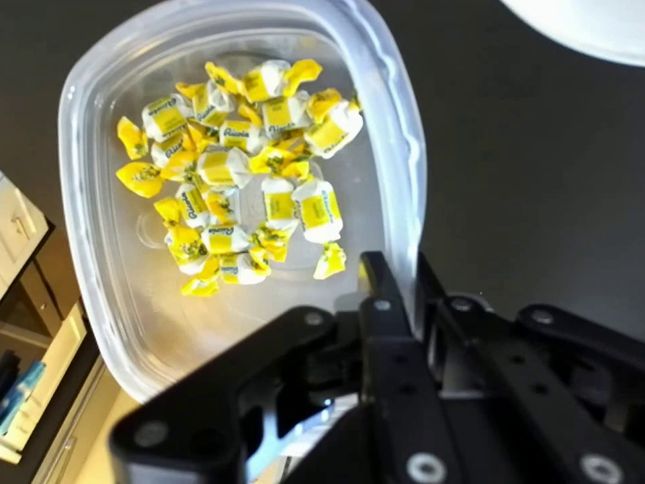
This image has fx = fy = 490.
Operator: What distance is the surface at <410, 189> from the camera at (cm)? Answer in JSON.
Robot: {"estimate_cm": 16.3}
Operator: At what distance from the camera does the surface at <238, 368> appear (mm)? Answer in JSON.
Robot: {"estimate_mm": 101}
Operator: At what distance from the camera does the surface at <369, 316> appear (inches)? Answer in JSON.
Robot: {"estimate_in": 4.9}
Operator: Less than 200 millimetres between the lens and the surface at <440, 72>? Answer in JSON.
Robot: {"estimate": false}
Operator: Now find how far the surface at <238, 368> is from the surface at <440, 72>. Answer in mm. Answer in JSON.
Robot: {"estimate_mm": 233}
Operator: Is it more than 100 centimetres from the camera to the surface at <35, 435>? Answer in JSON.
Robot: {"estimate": true}
